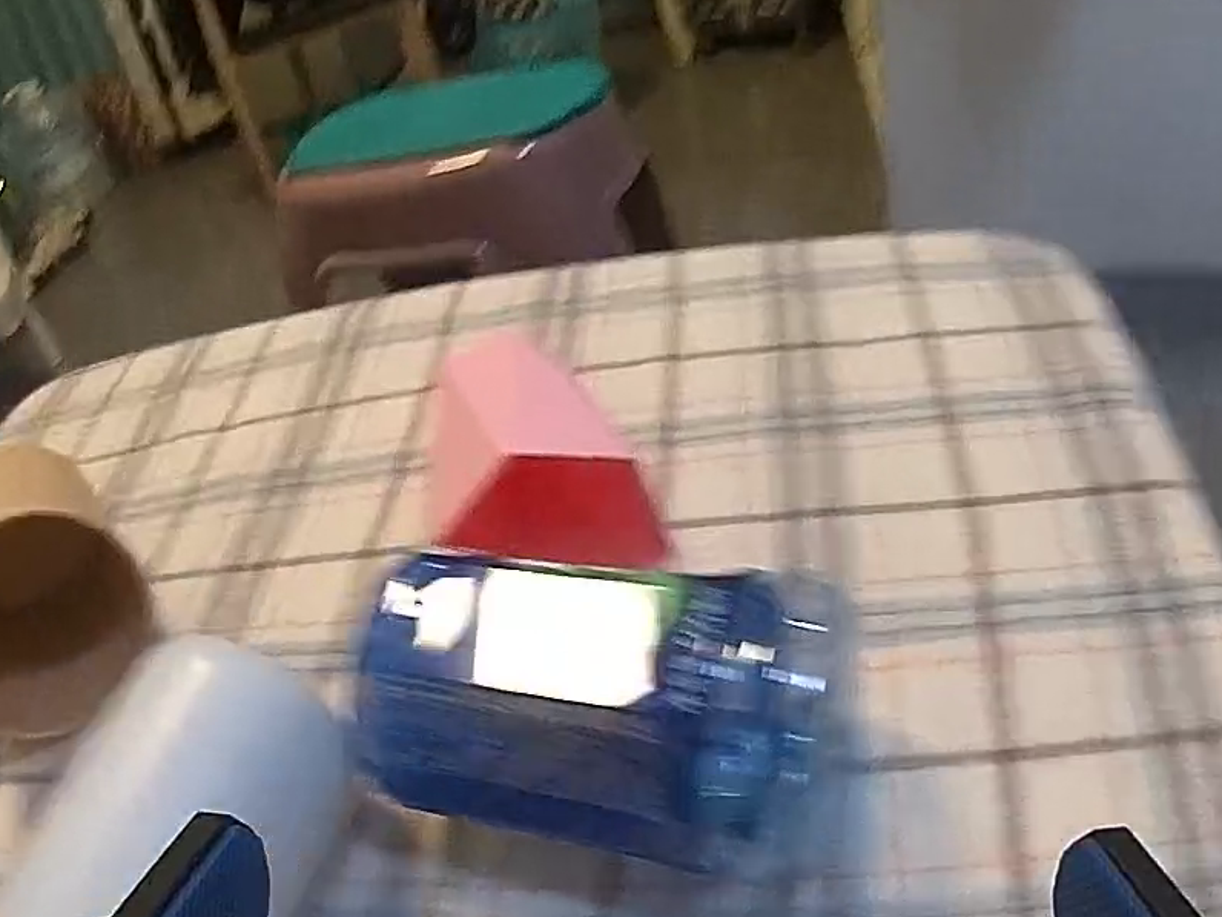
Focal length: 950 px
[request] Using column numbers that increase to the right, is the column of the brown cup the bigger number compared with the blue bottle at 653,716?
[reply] no
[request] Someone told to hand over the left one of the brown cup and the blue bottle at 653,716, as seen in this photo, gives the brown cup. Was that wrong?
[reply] no
